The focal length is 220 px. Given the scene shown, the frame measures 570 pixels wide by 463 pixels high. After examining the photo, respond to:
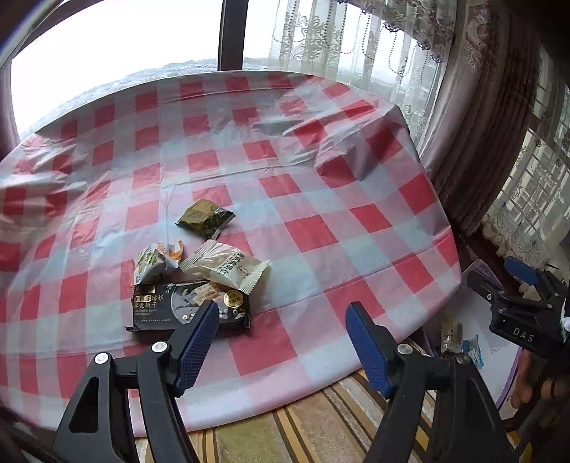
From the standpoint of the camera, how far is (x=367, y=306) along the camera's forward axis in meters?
0.228

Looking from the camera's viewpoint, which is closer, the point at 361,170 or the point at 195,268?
the point at 195,268

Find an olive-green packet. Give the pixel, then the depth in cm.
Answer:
(205, 216), 26.3 cm

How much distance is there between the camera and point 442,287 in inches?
9.95

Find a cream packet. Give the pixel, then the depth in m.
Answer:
(224,265), 0.211 m

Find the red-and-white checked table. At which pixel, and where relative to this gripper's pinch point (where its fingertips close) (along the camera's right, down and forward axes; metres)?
(306, 199), offset (0.039, -0.108, 0.206)

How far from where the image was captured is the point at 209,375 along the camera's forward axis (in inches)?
6.50

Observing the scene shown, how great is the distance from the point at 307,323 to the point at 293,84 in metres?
0.563

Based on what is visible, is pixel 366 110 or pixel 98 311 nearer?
pixel 98 311

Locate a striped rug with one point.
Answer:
(320, 424)

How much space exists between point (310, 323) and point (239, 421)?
0.119m

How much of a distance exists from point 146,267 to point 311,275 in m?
0.181

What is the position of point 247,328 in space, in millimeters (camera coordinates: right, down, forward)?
(-33, 79, 199)

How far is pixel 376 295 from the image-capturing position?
0.782 ft

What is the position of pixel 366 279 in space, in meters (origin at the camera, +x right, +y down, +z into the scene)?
(0.105, 0.040, 0.252)

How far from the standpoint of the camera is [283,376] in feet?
0.563

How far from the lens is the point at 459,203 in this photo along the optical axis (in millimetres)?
1237

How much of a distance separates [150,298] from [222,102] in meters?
0.447

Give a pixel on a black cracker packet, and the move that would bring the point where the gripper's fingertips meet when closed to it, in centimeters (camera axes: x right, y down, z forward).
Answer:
(177, 306), offset (-10.0, 2.3, 6.0)

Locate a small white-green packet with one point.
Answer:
(153, 261)

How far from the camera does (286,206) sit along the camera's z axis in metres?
0.321

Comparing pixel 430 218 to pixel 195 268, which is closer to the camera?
pixel 195 268

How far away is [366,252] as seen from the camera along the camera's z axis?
28.0 cm
